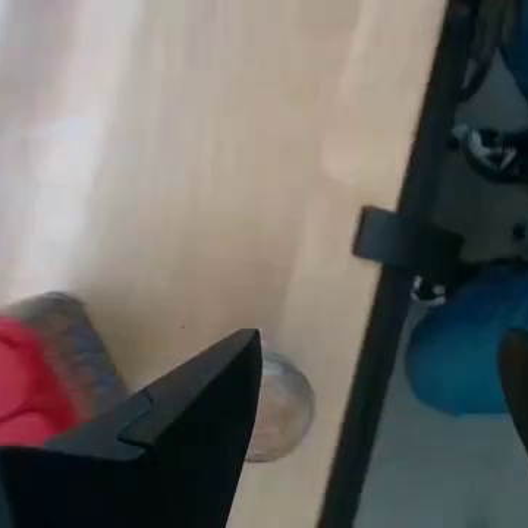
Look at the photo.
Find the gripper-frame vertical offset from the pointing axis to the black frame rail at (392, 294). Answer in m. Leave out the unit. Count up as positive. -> -0.039
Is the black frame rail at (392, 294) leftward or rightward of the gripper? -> right
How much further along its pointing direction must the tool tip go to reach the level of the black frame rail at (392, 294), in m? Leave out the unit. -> 0.127
